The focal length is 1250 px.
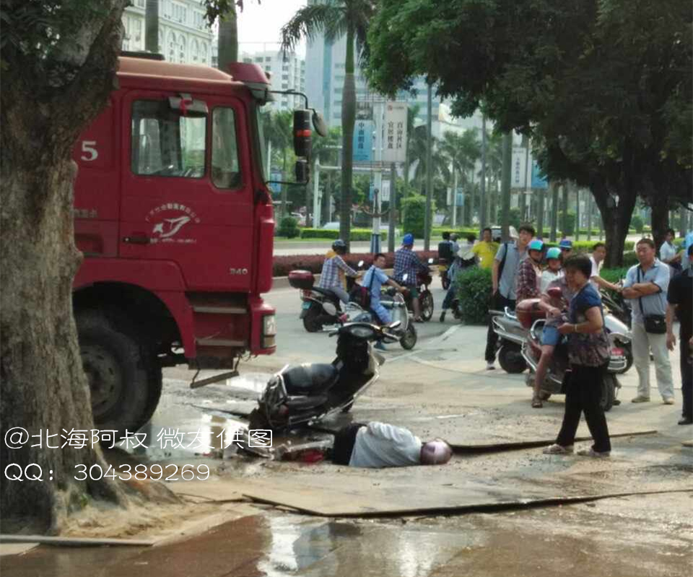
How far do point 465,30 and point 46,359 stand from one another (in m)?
20.1

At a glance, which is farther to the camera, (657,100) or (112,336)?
(657,100)

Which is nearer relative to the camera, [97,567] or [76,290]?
[97,567]

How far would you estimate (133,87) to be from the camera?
10570 mm

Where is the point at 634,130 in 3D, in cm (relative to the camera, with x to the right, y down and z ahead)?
(582, -319, 2522)

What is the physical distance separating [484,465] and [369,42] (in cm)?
2190

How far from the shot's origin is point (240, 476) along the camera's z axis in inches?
357

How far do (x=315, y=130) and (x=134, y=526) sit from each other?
501 centimetres

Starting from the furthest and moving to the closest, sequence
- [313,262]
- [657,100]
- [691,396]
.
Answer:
1. [313,262]
2. [657,100]
3. [691,396]

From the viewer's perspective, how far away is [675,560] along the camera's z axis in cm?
675

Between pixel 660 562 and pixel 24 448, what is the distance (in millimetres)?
3557

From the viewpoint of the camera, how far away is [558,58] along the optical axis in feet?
82.3

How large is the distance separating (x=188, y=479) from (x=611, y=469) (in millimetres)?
3197

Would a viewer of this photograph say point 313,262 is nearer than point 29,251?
No

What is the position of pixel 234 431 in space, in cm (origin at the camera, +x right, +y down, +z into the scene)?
(-99, 127, 1107)

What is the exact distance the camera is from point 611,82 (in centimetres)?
2494

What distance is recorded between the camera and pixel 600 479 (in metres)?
9.14

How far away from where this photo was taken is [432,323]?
23.8m

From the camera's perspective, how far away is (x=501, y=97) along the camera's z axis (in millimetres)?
26656

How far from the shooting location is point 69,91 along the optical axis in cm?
702

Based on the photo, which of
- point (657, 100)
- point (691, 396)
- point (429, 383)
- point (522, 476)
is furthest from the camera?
point (657, 100)

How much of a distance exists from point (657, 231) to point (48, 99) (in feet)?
89.1

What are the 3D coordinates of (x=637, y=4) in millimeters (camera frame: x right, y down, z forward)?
(5305, -5167, 22766)
